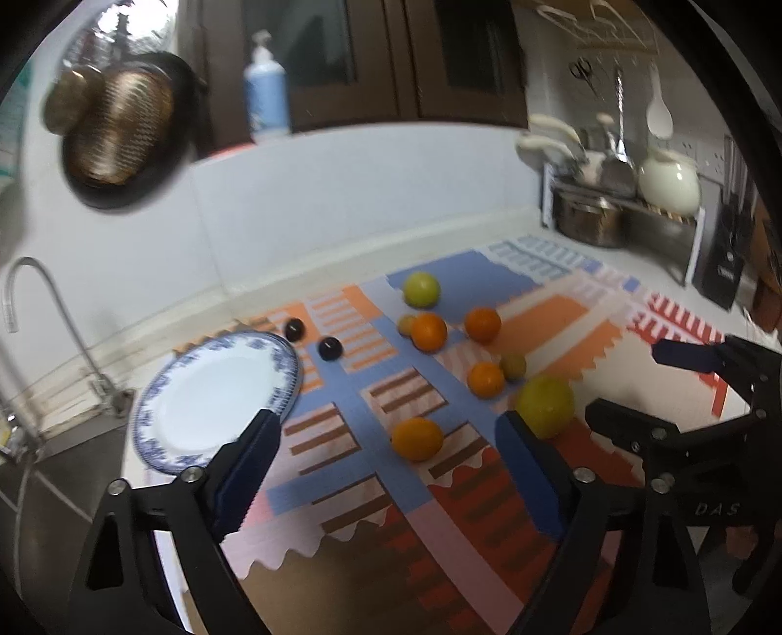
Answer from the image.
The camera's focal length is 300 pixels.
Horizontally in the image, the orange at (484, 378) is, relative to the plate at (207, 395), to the right.
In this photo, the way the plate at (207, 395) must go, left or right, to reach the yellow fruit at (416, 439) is right.
